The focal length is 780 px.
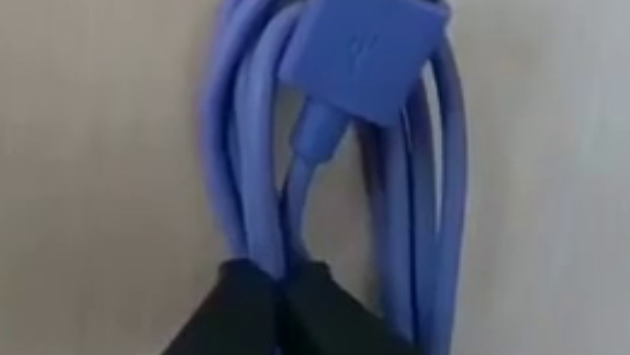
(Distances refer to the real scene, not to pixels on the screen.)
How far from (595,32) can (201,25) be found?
6.1 centimetres

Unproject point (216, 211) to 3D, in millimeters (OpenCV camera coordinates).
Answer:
(-12, 4, 96)

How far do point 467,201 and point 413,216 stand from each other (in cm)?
1.3

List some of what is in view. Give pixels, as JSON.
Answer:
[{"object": "purple cable", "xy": [365, 44]}]

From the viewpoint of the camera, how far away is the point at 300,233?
101 millimetres

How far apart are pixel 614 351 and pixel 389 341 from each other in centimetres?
6.9

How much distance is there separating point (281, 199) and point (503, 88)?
37 millimetres

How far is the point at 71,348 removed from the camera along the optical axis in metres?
0.09

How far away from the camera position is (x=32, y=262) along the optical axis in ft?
0.28

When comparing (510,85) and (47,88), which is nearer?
(47,88)

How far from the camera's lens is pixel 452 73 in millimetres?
104

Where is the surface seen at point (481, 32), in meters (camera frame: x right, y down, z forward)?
(0.022, -0.020, 0.110)

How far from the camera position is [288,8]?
0.09 metres

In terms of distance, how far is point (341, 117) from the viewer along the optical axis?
96 mm

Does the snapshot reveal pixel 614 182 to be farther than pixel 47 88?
Yes

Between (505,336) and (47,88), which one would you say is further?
(505,336)

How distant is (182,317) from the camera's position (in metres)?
0.10

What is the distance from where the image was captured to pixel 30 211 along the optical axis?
0.08m
